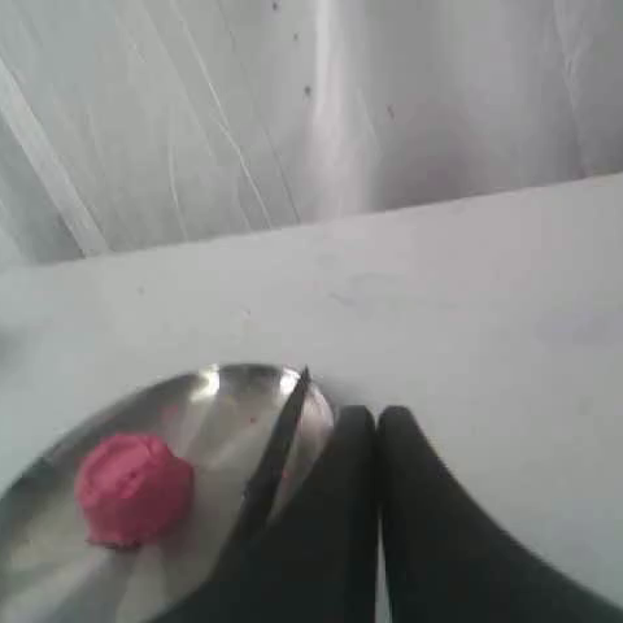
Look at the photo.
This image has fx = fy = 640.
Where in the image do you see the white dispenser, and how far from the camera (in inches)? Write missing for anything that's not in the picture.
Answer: missing
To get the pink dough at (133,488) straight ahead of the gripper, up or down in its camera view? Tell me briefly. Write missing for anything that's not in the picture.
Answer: Head down to aim at the pink dough at (133,488).
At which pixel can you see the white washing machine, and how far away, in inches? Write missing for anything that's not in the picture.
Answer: missing
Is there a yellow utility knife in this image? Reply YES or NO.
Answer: NO.
